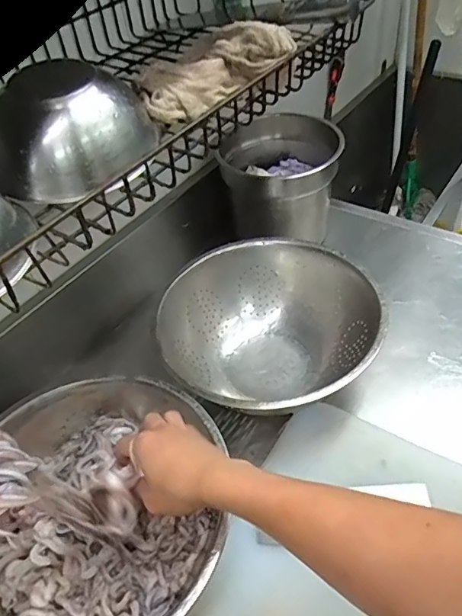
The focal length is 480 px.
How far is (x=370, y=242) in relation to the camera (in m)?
0.992

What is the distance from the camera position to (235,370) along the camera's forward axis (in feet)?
2.601

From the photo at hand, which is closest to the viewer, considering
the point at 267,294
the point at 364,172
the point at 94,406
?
the point at 94,406

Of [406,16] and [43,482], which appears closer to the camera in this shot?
[43,482]

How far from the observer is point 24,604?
1.756 ft

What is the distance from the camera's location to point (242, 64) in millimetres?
533

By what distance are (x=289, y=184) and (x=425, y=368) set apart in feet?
1.304

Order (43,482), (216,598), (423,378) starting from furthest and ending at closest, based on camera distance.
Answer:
(423,378) → (216,598) → (43,482)

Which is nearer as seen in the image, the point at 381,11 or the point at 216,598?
the point at 216,598

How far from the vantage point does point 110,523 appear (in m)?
0.475

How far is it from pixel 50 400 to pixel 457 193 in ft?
4.345

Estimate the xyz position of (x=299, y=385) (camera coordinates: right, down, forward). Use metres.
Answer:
(0.106, 0.121, 0.754)

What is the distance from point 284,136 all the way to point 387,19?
0.732 metres

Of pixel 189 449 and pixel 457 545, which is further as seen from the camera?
pixel 189 449

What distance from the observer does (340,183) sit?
1.611 metres

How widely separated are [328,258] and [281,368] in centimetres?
19.4

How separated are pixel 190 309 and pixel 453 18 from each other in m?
0.954

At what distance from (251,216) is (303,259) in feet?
0.574

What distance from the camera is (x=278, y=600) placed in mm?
532

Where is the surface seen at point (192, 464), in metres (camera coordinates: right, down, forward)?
(-0.035, 0.143, 0.442)

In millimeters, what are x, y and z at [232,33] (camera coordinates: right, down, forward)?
(2, -303, 533)

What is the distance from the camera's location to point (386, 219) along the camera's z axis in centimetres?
99.5

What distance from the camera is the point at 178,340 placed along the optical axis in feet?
2.474
